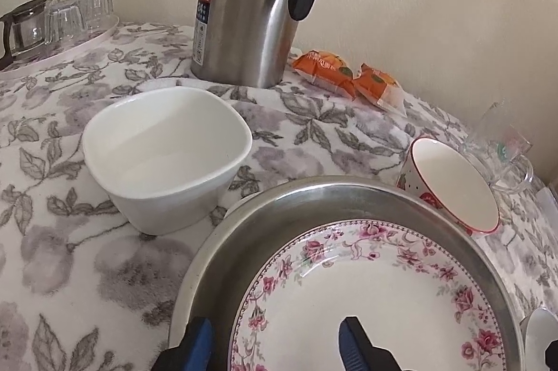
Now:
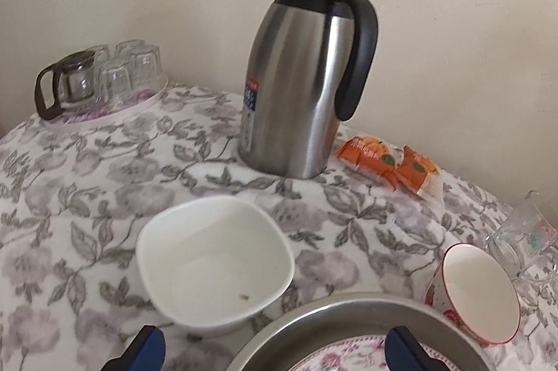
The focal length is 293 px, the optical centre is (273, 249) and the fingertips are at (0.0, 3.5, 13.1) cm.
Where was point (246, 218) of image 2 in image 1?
[200, 106]
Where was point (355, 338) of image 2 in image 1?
[338, 223]
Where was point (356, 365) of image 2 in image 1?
[343, 256]
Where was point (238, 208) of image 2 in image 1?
[191, 96]
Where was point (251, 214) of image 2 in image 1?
[205, 99]
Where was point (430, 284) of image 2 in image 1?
[400, 175]
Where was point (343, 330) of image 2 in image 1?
[320, 219]
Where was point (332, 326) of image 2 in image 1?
[305, 218]
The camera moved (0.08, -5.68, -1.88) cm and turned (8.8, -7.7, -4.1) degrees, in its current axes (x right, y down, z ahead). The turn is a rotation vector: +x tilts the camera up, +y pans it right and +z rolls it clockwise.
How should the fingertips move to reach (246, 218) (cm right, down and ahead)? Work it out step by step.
Match in image 1: (200, 106)
Lens distortion: too large to triangulate
Depth by eye ≈ 24.7 cm
Right of the camera = (x - centre x) * depth / focal length = (246 - 273) * 24.7 / 293 = -2.3 cm
Down from the camera = (y - centre y) * depth / focal length = (218 - 249) * 24.7 / 293 = -2.6 cm
Offset = (right, down, depth) - fingertips = (-2.3, -2.6, 24.7) - (0.0, 3.5, 13.1) = (-2.3, -6.1, 11.6) cm
Is that point where the fingertips would close? no
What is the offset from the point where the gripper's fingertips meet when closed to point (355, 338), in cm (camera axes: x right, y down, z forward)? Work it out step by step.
Match in image 1: (338, 223)
Lens distortion: too large to triangulate
Depth by eye ≈ 19.4 cm
Right of the camera ≈ 5.8 cm
Down from the camera ≈ 6.3 cm
Offset = (right, down, depth) - fingertips = (5.8, 6.3, 19.4) - (0.0, 3.5, 13.1) = (5.8, 2.8, 6.3) cm
Is that point where the fingertips would close? no
